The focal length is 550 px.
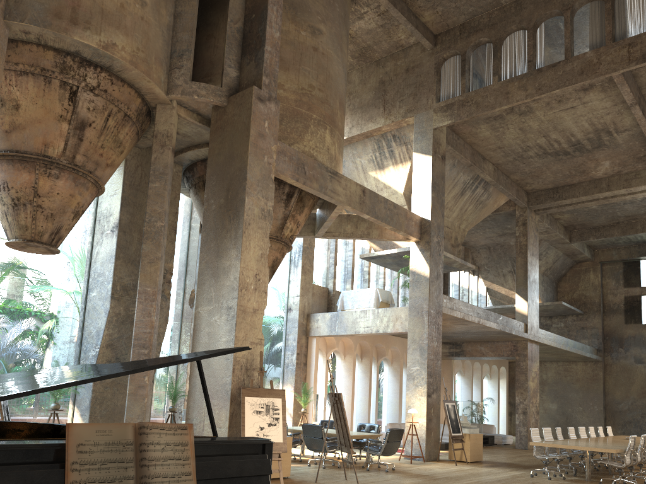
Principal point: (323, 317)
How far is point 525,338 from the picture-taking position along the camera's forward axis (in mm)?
19444

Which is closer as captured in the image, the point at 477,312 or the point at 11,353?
the point at 477,312

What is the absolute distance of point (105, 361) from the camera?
1092 centimetres

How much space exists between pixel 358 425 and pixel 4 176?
890 cm

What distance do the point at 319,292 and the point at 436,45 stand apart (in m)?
7.99

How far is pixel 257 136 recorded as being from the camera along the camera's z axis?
30.0 feet

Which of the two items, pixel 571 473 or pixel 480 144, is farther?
pixel 480 144

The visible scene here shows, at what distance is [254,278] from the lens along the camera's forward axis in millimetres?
8911

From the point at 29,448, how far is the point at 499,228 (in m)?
23.6

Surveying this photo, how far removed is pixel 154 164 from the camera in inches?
372

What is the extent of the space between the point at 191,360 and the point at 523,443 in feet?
64.1

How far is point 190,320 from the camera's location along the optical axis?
14.5 metres

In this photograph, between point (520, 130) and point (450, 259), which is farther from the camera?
point (450, 259)

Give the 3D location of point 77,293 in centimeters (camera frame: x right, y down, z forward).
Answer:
(-1914, -179, 4330)

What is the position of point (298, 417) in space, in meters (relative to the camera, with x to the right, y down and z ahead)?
(-0.76, 3.08, 16.97)

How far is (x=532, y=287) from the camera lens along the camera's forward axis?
20441 mm

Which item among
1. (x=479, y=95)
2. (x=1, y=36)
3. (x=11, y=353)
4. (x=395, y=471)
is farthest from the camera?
(x=11, y=353)

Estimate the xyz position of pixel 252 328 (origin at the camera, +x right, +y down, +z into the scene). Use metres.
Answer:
(-1.13, 0.18, 8.81)

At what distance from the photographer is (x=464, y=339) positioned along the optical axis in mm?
20769

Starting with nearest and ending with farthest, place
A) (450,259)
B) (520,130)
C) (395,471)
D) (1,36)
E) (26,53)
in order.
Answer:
(1,36), (26,53), (395,471), (520,130), (450,259)

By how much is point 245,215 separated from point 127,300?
369 centimetres

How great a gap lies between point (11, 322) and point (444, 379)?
30992 mm

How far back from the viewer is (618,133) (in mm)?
15898
